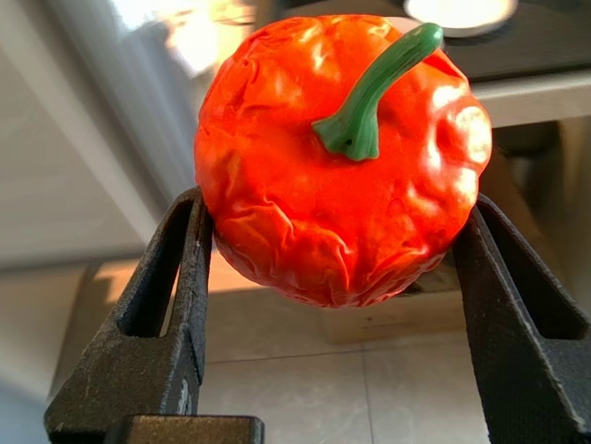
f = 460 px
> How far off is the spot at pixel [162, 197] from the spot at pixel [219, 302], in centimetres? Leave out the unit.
89.1
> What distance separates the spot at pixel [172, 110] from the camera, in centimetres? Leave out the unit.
41.3
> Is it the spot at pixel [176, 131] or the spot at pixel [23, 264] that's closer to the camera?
spot at pixel [176, 131]
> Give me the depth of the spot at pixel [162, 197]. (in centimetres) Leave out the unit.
44.8
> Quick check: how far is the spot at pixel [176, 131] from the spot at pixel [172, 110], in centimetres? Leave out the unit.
1.9
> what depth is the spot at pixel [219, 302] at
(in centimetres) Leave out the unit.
130.0
